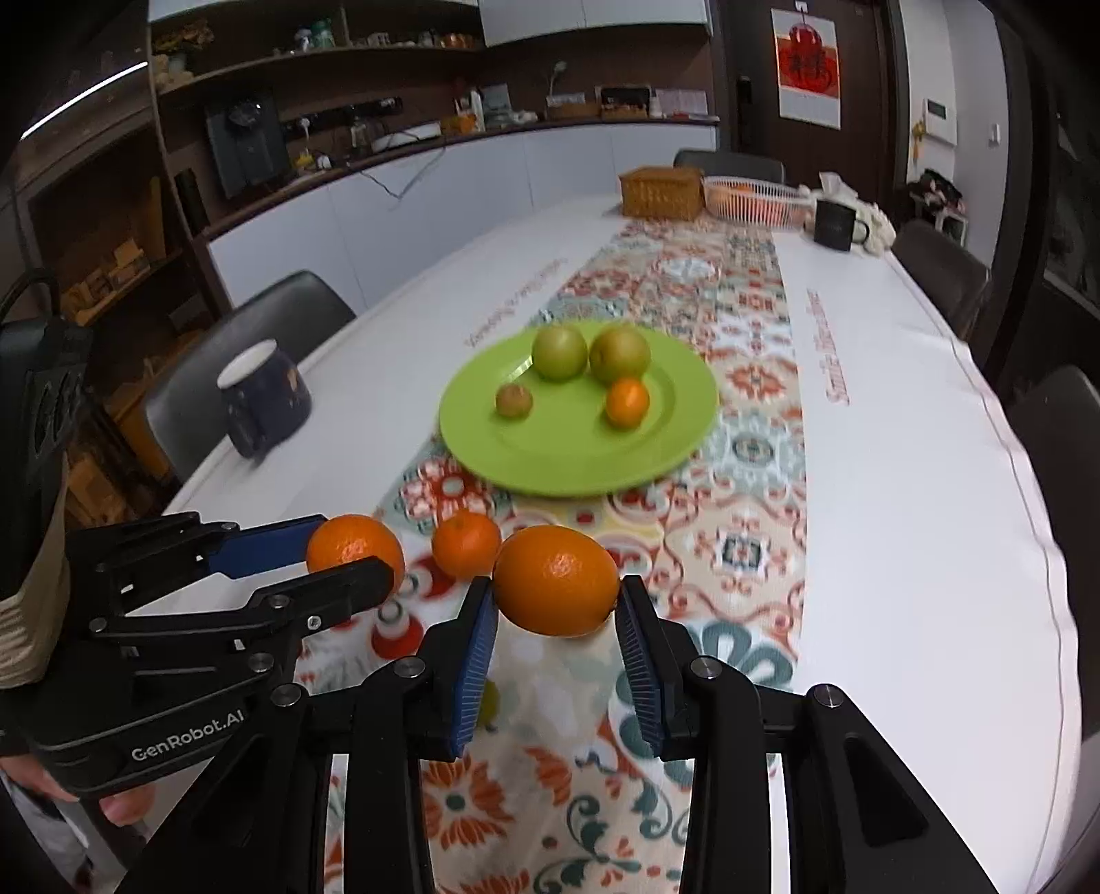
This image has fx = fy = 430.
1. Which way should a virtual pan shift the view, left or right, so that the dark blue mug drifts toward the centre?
Left
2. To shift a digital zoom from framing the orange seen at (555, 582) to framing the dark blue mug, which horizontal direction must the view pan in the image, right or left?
Left
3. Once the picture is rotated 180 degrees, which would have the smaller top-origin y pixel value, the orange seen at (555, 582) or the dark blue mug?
The orange
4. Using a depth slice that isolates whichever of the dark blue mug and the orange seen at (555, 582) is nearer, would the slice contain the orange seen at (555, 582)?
Yes
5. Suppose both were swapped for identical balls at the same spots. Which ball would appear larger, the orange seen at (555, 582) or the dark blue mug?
The orange
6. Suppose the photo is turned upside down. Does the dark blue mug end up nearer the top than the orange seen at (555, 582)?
No
